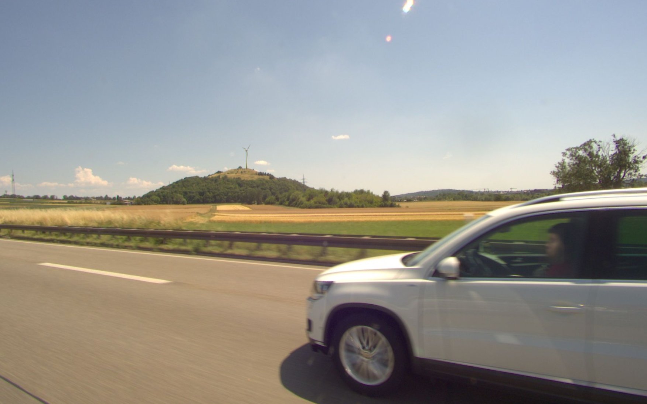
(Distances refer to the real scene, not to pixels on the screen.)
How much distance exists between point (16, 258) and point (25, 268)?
9.32 feet

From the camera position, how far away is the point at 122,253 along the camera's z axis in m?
13.5

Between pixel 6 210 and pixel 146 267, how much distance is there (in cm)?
3677

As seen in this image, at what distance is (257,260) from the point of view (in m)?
11.7

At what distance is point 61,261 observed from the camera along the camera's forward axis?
1110 centimetres

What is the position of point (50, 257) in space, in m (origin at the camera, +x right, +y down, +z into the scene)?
(-9.26, 1.82, 11.99)

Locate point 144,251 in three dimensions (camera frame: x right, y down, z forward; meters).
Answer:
(-7.25, 1.92, 14.42)

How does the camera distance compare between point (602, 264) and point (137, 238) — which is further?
point (137, 238)

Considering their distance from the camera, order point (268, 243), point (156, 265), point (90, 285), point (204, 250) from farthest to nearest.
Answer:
point (204, 250) > point (268, 243) > point (156, 265) > point (90, 285)

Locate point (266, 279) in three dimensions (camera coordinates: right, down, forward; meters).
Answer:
(-1.33, 1.72, 8.32)

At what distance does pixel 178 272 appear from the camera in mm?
9190

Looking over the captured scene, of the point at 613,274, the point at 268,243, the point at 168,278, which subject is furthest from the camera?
the point at 268,243

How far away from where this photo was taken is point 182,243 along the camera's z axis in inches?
589

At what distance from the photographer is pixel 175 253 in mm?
13748

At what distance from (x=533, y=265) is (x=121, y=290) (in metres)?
7.18

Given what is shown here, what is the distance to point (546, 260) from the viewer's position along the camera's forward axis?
2506 millimetres

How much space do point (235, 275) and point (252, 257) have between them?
3.16m

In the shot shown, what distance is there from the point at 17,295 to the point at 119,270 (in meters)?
2.94

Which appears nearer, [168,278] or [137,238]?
[168,278]

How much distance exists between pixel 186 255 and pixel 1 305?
7.32m

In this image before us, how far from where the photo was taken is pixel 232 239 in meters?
12.9

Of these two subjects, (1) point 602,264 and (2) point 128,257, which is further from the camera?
(2) point 128,257

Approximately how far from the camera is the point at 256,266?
1047 centimetres
